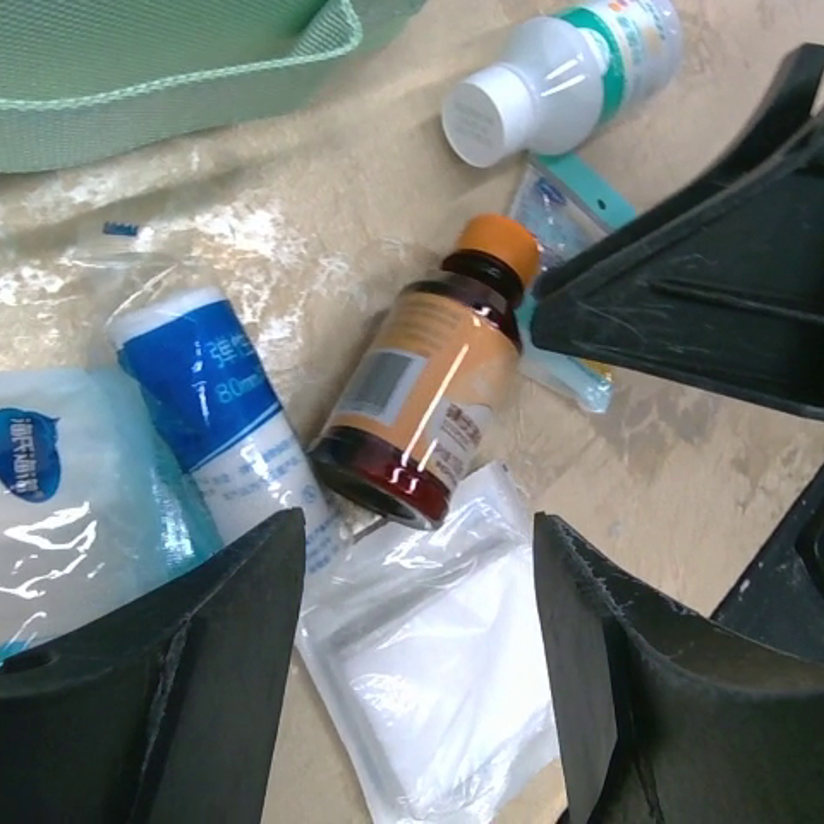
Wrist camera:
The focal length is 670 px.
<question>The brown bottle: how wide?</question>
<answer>1.6 inches</answer>
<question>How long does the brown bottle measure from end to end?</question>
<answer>3.8 inches</answer>
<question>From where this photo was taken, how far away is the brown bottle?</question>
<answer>7.0 inches</answer>
